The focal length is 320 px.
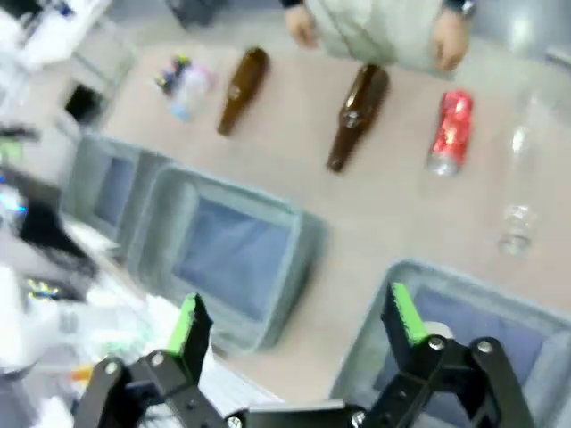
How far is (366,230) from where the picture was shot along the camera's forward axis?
466 millimetres

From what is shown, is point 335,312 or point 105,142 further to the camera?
point 105,142

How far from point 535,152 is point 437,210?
19.2 centimetres

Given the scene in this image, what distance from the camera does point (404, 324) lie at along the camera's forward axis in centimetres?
10.6

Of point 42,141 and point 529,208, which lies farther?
point 42,141

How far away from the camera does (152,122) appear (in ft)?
2.439

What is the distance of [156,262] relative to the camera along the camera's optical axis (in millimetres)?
574

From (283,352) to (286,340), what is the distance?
0.021 meters

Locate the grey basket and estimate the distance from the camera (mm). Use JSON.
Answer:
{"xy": [419, 276], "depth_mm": 399}

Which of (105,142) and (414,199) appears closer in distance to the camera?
(414,199)

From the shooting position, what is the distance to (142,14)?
2632mm

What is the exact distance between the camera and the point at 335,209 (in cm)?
49.5

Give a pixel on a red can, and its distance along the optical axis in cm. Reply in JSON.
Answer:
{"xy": [449, 131], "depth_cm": 41.0}

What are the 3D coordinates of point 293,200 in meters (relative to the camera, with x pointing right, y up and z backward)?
(0.012, 0.033, -0.528)

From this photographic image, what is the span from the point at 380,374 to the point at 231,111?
520 millimetres

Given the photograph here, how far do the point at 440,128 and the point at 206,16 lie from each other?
7.554 ft

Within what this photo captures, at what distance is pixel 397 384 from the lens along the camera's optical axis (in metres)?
0.076

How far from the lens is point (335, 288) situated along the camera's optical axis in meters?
0.463

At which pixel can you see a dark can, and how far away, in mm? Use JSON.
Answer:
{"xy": [174, 74], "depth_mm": 703}

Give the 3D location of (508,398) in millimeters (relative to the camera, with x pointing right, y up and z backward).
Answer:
(60, -48, -63)
